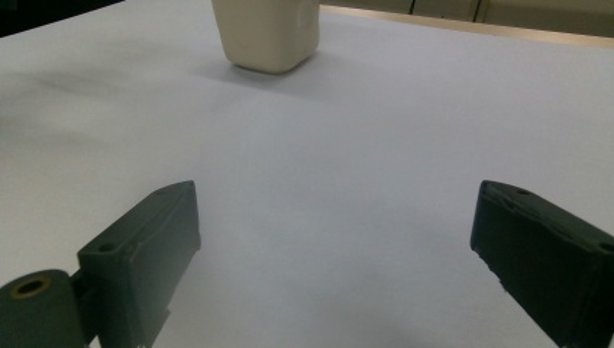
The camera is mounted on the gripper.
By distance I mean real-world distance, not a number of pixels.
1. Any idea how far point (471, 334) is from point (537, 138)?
Roughly 6.1 in.
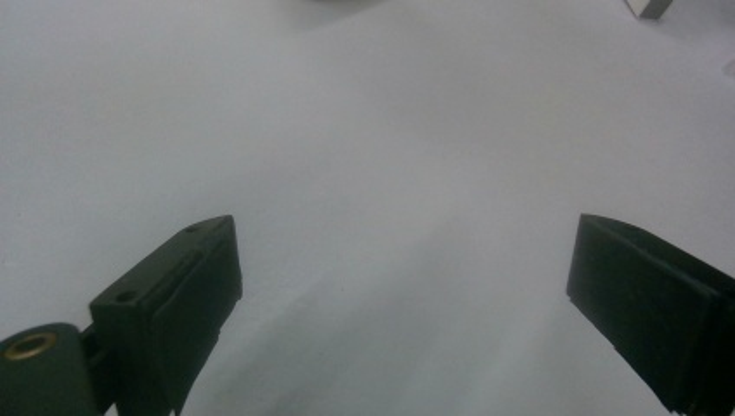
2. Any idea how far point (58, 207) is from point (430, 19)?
Roughly 9.6 in.
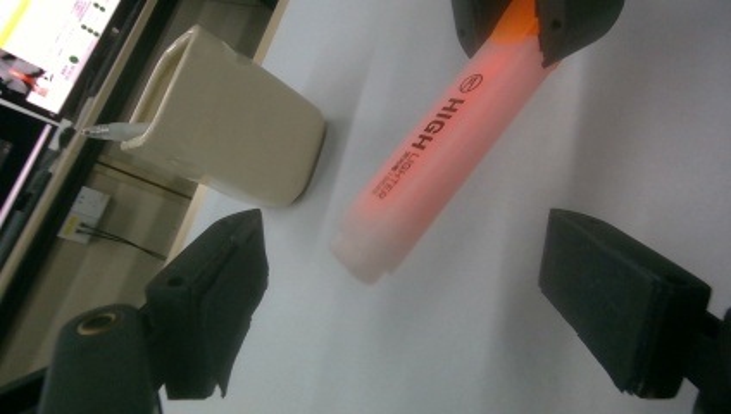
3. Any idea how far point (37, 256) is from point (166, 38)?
Roughly 36.9 in.
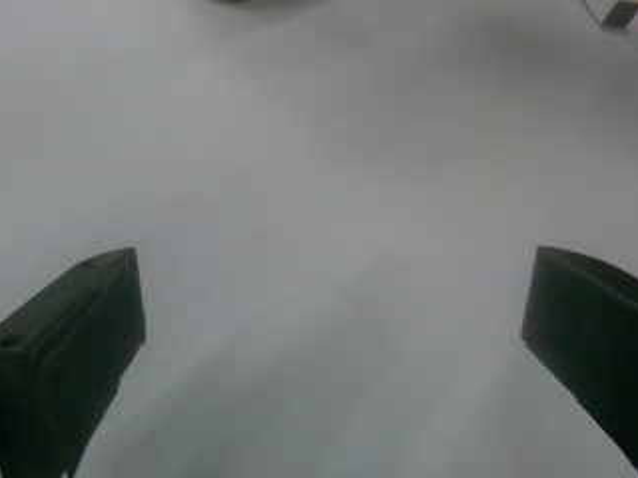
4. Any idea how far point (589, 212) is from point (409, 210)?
Roughly 3.4 in.
